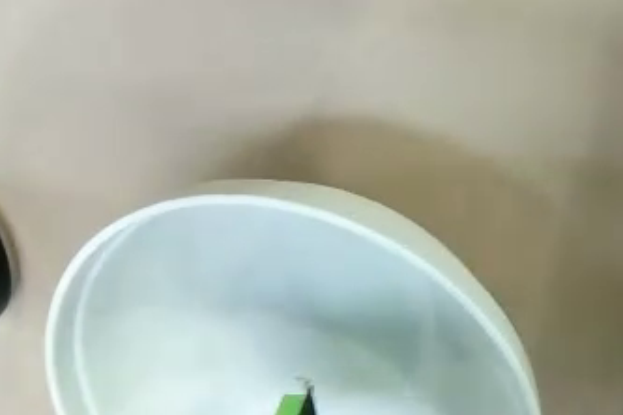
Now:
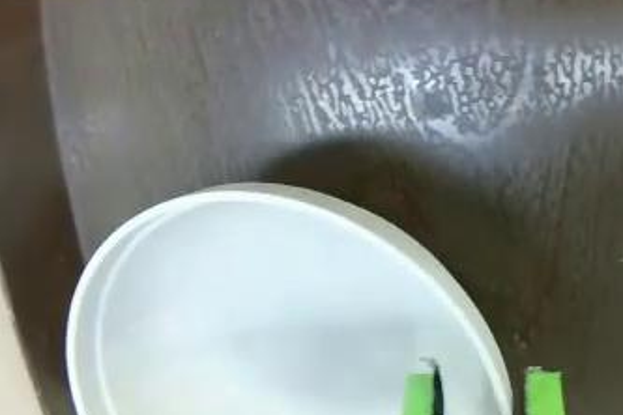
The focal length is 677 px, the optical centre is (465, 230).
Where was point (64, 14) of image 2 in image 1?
out of view
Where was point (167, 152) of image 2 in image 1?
out of view
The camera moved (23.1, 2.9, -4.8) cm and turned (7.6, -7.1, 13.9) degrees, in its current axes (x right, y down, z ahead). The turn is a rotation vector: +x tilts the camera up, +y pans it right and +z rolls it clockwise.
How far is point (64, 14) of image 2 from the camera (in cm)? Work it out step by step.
Match in image 1: out of view, so can't triangulate
Depth ~ 17.9 cm
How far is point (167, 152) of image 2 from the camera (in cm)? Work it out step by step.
Match in image 1: out of view, so can't triangulate
Depth ~ 18.7 cm
